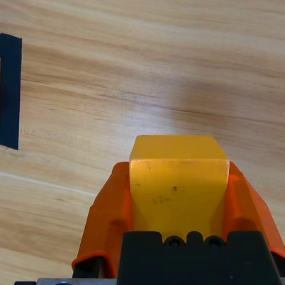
Estimate, in the real 3D scene, the distance from the yellow cube seen at column 179, row 174 to the spot at column 276, row 145. In cm, please. Roughly is fine.
Roughly 15 cm.
Which sits closer to the camera, the spot at column 52, row 271 or the yellow cube seen at column 179, row 174, in this frame?
The yellow cube seen at column 179, row 174, by the look of it.
What depth would a depth sensor at the camera report for the spot at column 18, row 91? In cm, please. Roughly is fine.
26 cm or so.
How distant is the spot at column 18, row 91 from the spot at column 254, row 202? In cm, please. Roughly is fine.
Straight line: 23 cm.
Estimate depth: the spot at column 199, row 81. In cm, please. Roughly is fine.
Roughly 23 cm from the viewpoint.
How far from the camera would you say the spot at column 12, row 0 is? In cm, please. Roughly is fine.
The camera is 24 cm from the spot at column 12, row 0.
From the viewpoint of this shot, is the spot at column 276, row 145 under 12 cm away?
No.
